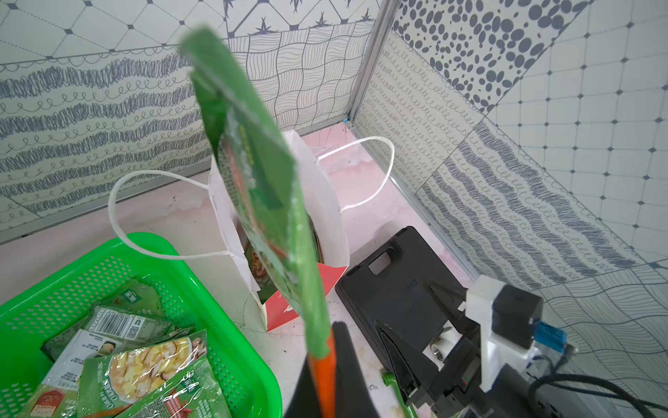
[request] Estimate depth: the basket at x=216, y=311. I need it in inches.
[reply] About 14.0 in.
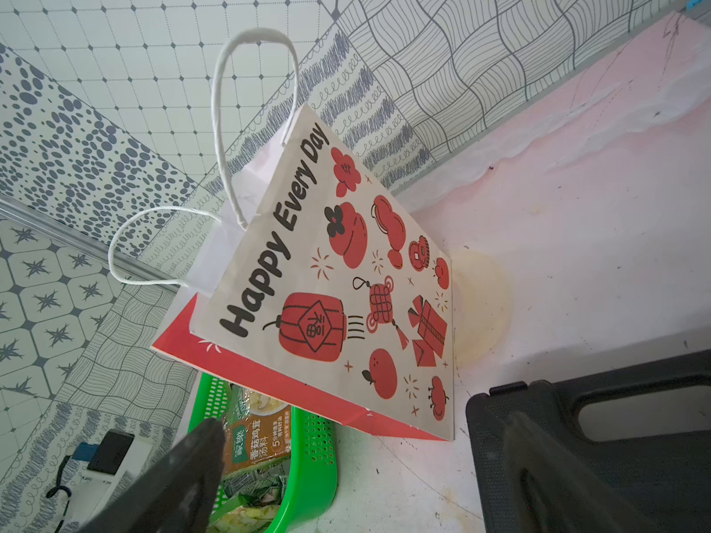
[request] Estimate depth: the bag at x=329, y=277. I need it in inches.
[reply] About 9.2 in.
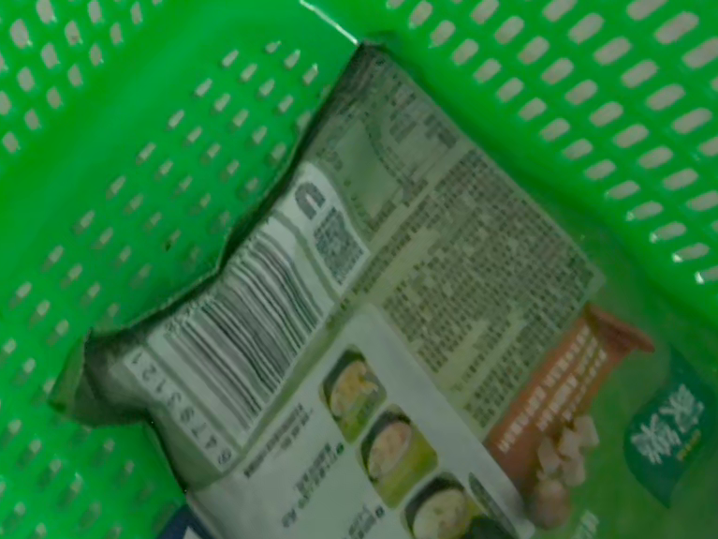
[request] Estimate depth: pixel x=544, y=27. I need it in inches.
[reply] About 6.0 in.
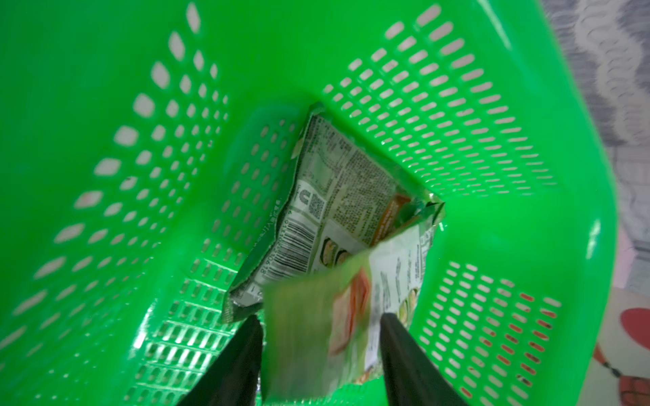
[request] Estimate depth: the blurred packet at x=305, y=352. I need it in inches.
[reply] About 3.1 in.
